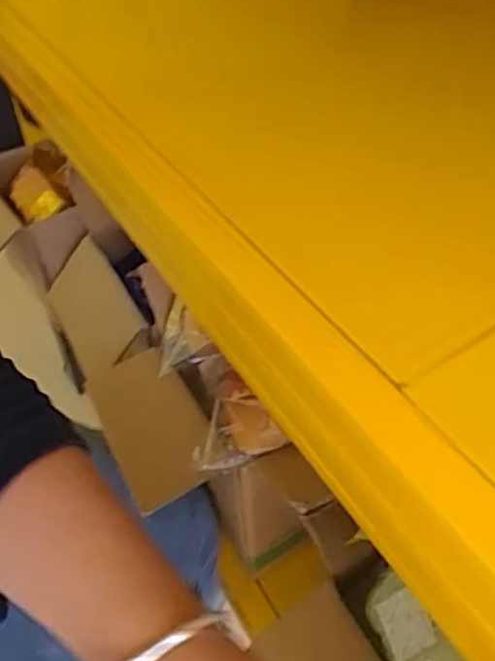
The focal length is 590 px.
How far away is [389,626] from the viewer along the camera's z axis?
1.172 ft

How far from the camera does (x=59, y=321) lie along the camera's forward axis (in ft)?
1.93

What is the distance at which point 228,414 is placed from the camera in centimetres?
41.4

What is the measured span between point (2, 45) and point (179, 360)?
0.896ft

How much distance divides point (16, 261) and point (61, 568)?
42.6cm

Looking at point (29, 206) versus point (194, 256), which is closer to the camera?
point (194, 256)

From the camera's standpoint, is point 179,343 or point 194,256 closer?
point 194,256

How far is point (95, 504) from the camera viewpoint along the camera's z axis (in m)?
0.27

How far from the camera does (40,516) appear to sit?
0.27 m

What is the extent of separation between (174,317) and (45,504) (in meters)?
0.22

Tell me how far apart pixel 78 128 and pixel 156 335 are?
0.20m

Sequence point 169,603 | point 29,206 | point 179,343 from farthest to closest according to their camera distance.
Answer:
1. point 29,206
2. point 179,343
3. point 169,603

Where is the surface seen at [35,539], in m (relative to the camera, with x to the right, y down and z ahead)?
(-0.086, 0.083, 0.263)

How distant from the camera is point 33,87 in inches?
16.50

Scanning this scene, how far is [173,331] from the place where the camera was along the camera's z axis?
47.0cm

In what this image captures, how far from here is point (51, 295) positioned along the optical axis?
0.60 metres

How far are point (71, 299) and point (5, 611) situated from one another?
0.27 meters

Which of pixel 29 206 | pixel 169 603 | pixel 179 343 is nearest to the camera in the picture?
pixel 169 603

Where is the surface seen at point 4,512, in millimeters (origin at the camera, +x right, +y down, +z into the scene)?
(-101, 74, 269)

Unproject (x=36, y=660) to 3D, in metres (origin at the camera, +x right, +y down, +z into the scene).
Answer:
(-0.126, 0.195, 0.400)

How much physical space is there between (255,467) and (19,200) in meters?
0.43

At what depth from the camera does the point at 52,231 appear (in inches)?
23.81
